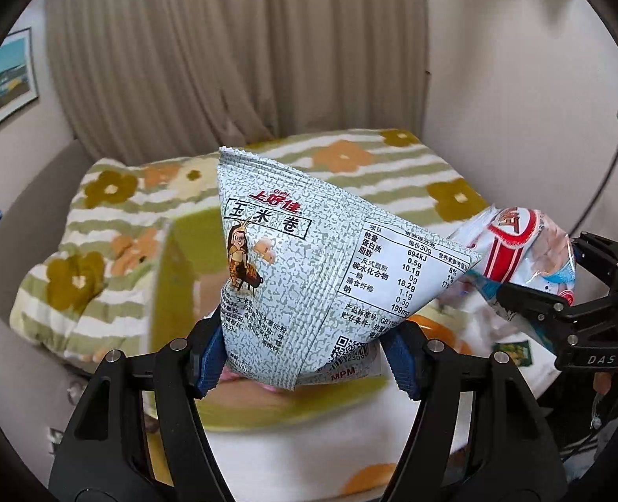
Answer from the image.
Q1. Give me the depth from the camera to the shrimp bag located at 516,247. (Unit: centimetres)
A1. Around 11.4 centimetres.

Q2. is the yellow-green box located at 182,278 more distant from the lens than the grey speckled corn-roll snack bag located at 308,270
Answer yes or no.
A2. Yes.

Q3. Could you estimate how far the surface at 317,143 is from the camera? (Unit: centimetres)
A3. Around 110.4 centimetres.

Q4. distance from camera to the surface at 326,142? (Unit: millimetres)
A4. Around 1106 millimetres.

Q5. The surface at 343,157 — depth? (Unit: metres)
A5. Around 1.031 metres.

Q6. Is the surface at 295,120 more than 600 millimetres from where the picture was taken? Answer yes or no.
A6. Yes.

